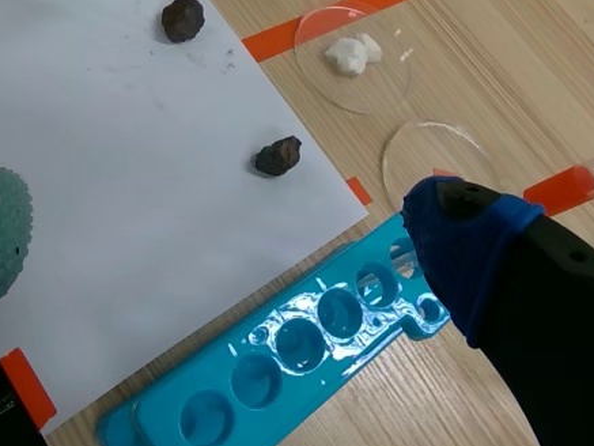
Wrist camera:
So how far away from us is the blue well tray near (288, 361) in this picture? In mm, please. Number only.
263

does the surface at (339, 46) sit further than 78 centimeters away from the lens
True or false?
False

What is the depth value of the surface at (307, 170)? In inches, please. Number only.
12.9

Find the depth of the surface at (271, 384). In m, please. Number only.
0.257

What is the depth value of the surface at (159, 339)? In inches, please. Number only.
10.3

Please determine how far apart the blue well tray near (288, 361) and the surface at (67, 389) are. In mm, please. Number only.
102

